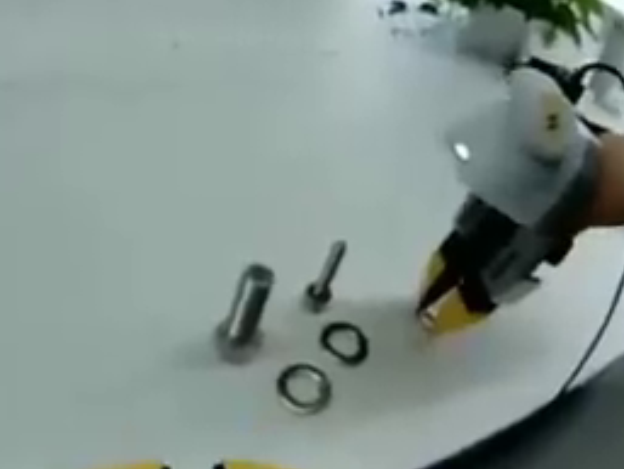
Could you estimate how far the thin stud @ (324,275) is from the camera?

~37.5 cm

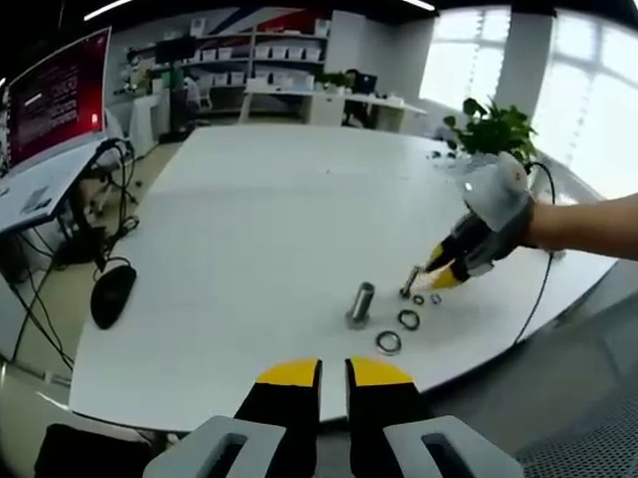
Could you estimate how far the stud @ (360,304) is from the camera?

~30.1 cm

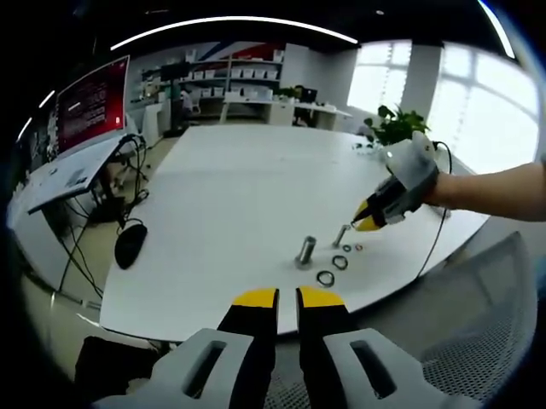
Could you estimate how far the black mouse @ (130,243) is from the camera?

~27.1 cm

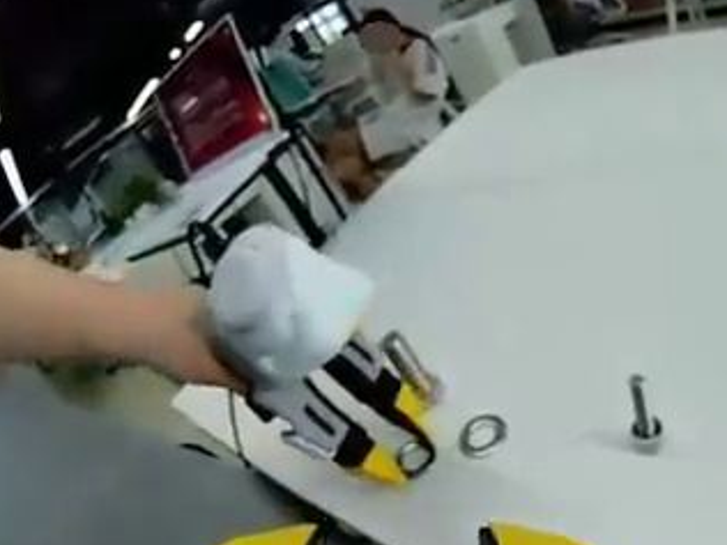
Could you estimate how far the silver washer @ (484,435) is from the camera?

~32.7 cm

